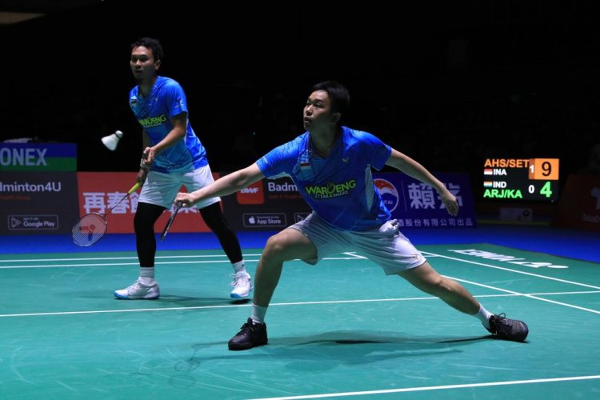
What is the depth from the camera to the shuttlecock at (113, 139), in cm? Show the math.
Edge pixels: (102, 143), (123, 133)
Actual size across the view ~ 18.2 cm
Size in pixels = sqrt((123 - 102)**2 + (143 - 133)**2) = 23 px
Focal length ~ 810 px
Depth = focal length * actual size / size in pixels = 810 * 18.2 / 23 = 641.0 cm
